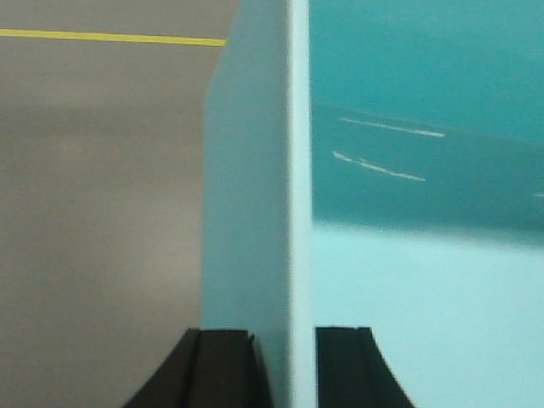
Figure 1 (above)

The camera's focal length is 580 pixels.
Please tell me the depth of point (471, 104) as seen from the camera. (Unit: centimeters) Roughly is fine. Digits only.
27
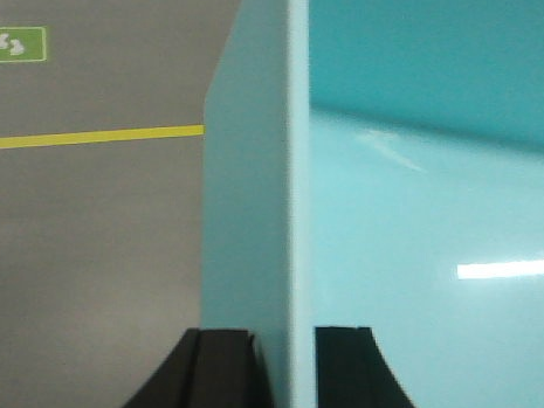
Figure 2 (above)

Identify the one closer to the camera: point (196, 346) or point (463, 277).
point (196, 346)
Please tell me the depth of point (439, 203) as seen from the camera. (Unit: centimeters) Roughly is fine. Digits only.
22
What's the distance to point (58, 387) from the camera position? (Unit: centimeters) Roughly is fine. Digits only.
126
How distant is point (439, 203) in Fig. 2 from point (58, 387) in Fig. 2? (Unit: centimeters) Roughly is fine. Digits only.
124
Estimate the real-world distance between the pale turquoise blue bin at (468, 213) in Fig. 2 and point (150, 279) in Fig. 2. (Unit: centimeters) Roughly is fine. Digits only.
138
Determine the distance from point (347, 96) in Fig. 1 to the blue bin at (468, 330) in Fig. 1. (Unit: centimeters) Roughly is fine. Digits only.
11
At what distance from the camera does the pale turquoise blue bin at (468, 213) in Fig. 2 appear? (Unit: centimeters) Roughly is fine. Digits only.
23
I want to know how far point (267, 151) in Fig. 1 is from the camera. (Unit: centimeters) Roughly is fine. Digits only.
11
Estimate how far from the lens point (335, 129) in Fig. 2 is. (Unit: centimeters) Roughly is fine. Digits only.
21
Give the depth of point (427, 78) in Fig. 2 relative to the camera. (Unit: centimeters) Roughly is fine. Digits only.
20
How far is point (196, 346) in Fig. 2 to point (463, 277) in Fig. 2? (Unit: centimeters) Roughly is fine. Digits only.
14
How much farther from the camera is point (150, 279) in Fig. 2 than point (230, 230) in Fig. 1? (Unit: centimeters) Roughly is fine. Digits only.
138
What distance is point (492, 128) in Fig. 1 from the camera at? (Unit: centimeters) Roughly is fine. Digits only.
32
